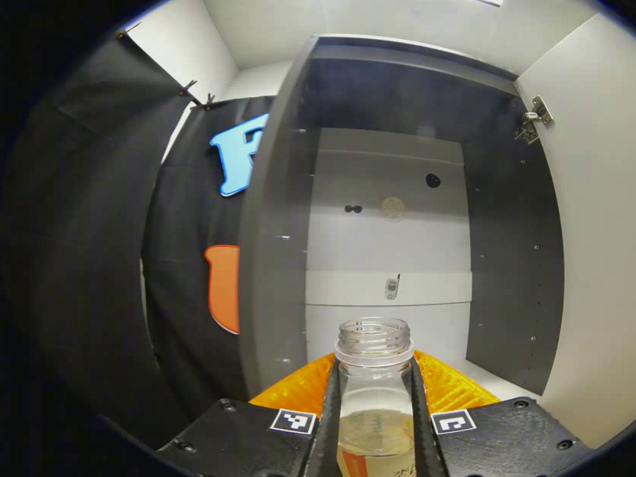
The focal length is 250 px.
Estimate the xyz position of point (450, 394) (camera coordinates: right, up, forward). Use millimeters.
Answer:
(50, -77, 72)

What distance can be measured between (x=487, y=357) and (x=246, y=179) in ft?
2.769

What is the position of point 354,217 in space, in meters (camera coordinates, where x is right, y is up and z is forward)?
(0.069, 0.046, 0.465)

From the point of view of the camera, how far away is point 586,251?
14.1cm

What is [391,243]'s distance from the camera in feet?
1.475

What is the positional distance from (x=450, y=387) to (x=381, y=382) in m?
0.033

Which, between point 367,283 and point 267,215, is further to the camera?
point 367,283

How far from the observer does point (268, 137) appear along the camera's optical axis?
8.25 inches

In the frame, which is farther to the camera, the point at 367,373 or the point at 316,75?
the point at 316,75

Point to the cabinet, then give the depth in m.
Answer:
(391, 217), 0.458 m

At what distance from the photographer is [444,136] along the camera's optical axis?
45.8cm

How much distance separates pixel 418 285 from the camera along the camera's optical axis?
1.405 feet

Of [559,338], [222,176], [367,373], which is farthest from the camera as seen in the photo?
[222,176]

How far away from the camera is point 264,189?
204 mm

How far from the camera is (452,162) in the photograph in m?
0.465

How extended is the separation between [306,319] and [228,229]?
0.434 m

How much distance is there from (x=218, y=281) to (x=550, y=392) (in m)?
0.799

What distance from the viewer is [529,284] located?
24.3 cm
